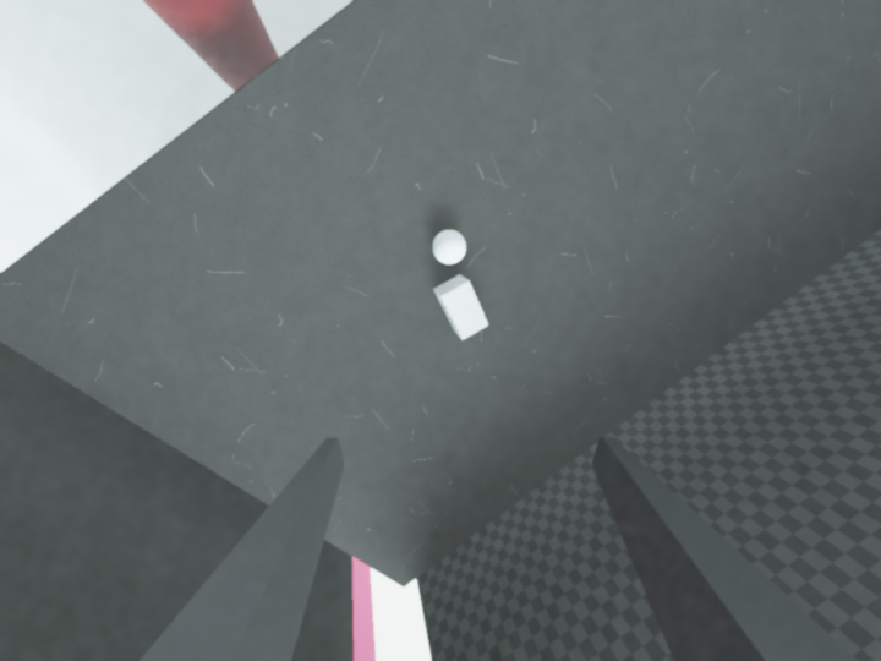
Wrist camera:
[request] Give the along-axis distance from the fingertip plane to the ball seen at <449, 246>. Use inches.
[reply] 9.8 in
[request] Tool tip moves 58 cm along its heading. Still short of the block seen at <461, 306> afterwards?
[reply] no
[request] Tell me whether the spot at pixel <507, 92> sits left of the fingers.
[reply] no
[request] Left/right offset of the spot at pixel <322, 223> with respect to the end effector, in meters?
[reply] left 0.132 m
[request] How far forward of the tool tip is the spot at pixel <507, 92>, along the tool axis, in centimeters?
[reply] 31.4 cm
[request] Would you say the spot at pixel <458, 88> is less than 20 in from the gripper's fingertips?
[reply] yes
